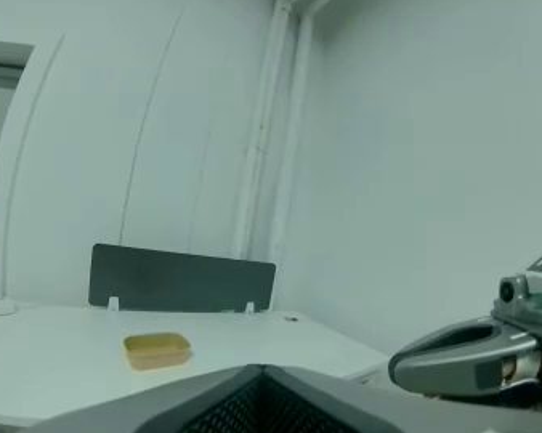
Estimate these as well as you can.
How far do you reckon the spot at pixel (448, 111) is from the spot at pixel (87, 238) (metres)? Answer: They're about 1.575m apart.
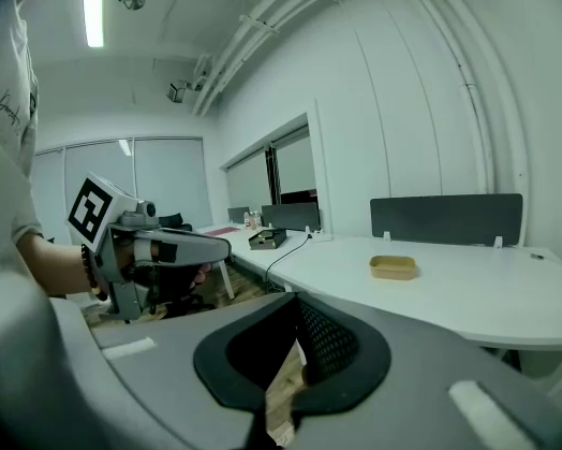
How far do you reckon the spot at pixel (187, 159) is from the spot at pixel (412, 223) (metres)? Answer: They're about 3.097m apart.
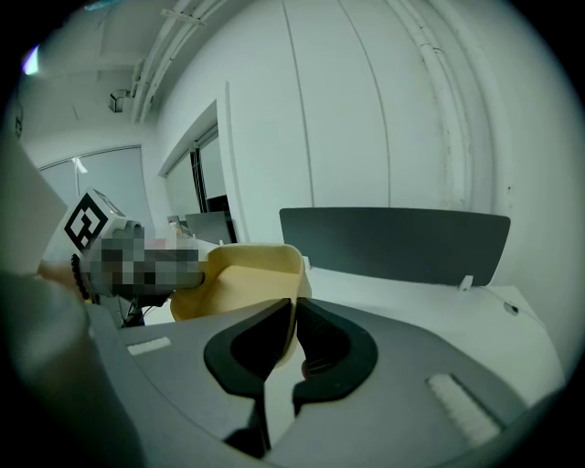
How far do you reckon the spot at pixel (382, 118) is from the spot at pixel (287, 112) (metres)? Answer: They're about 0.388m apart.
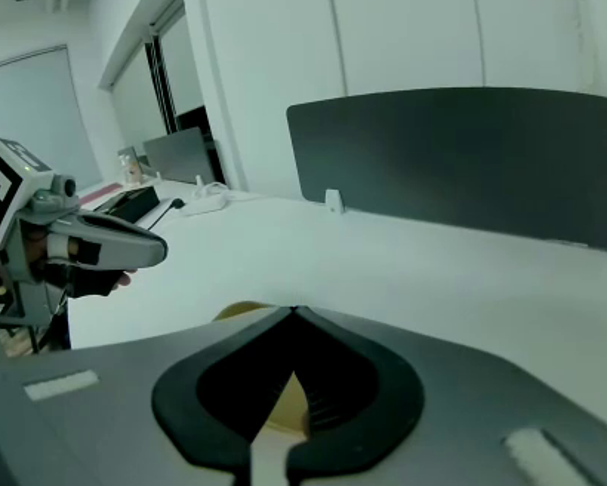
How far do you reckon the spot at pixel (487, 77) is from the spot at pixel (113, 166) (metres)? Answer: They're about 2.996m apart.
